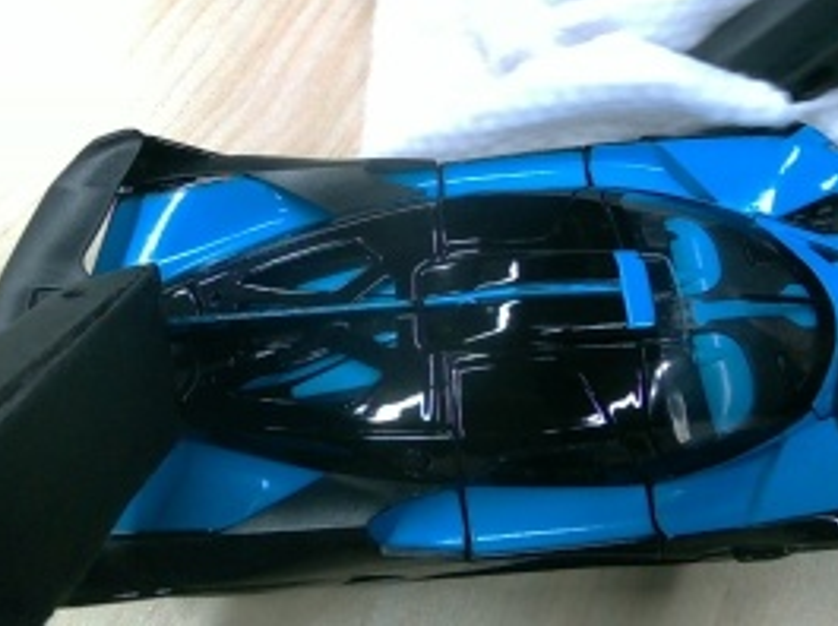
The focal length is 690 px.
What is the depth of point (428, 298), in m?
0.092
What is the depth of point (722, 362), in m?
0.089
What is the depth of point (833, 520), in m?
0.083
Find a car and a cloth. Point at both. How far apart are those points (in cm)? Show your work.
Car: pixel (507, 349), depth ≈ 9.1 cm
Cloth: pixel (526, 61), depth ≈ 12.8 cm
Difference across the image ≈ 4.9 cm
Depth difference = 12.8 - 9.1 = 3.7 cm
Straight-line distance = √(difference across the image² + depth difference²) = √(4.9² + 3.7²) = 6.1 cm
